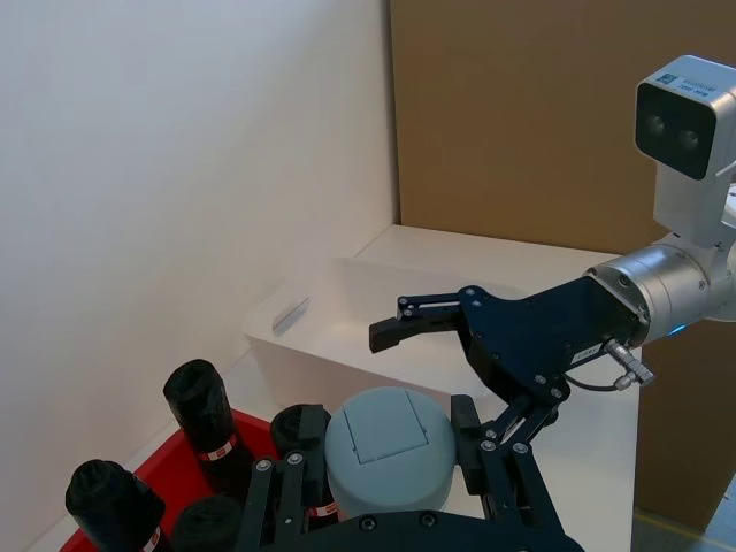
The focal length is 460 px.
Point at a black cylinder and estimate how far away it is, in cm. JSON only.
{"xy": [116, 508], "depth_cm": 29.7}
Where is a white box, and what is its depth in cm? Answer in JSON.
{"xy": [307, 332], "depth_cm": 63.6}
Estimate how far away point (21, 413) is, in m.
0.403
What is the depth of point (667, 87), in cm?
19.9
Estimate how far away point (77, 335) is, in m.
0.437
